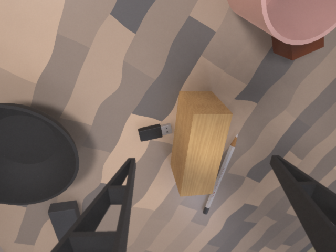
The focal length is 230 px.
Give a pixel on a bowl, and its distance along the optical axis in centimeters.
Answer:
(34, 155), 25.4 centimeters

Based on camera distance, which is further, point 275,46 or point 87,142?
point 87,142

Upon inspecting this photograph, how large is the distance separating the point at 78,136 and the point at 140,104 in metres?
0.077

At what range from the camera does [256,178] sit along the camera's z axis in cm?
34.7

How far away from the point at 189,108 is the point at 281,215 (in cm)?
31.6

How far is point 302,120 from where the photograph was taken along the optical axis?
306 mm

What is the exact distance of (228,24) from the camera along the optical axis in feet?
0.742

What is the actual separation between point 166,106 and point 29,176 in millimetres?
170

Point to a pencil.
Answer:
[220,175]

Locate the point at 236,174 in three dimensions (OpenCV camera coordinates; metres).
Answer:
(0.098, 0.070, 0.335)

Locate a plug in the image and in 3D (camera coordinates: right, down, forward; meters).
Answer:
(154, 131), at (-0.015, 0.007, 0.263)

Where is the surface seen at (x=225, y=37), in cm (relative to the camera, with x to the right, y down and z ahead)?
(5.8, -8.8, 23.2)

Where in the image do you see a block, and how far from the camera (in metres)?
[198,141], 0.222 metres

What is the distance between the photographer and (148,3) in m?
0.204

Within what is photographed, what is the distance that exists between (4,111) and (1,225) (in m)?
0.175

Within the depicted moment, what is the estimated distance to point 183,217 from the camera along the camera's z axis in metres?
0.361

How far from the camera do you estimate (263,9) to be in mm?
147

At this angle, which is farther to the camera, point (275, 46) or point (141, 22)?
point (275, 46)

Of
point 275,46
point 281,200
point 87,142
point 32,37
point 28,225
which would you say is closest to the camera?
point 32,37

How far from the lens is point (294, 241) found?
46.6 cm

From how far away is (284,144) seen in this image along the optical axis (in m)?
0.323
